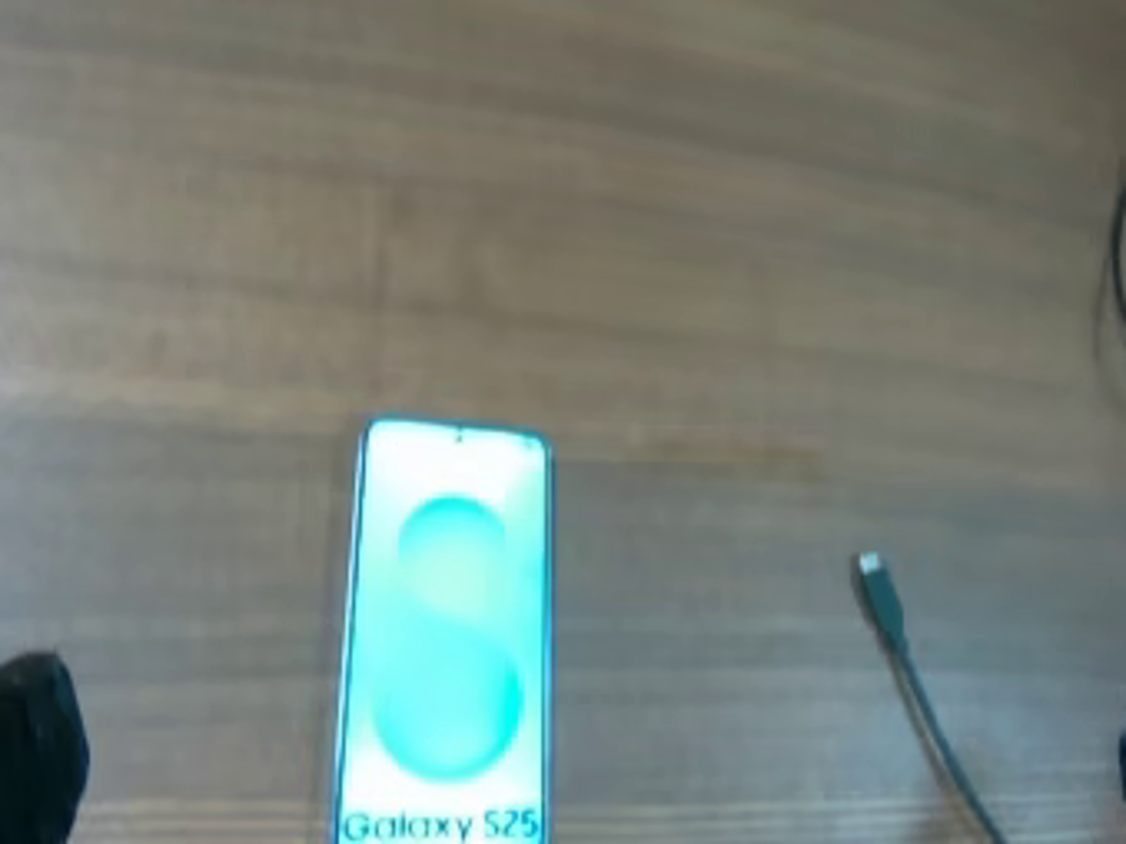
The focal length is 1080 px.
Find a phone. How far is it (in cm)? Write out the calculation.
Pixel: (446, 669)
Edges: (342, 643), (548, 650)
Span in the image = √((548 − 342)² + (650 − 643)²) = 206 px
Actual span ≈ 7.0 cm
Depth = focal length × actual span ÷ span in the image = 1080 × 7.0 ÷ 206 = 36.7 cm
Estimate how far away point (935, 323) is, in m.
0.512
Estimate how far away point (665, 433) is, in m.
0.432
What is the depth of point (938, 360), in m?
0.505
